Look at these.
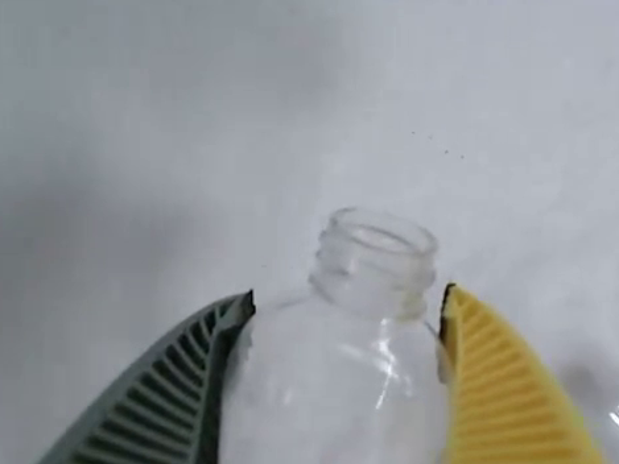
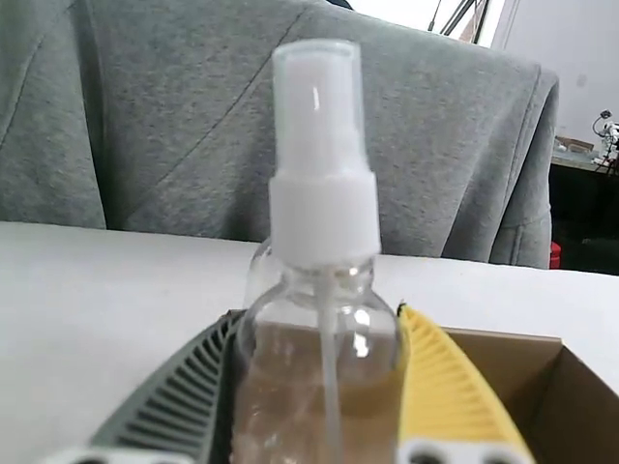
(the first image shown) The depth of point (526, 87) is 180 mm.
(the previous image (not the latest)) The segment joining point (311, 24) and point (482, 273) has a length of 93 mm.
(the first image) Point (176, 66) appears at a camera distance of 180 mm.
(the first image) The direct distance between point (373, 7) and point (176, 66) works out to 62 mm.
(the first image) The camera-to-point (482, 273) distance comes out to 187 mm.
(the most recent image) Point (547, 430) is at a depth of 200 mm.
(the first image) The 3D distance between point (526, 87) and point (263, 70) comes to 81 mm.
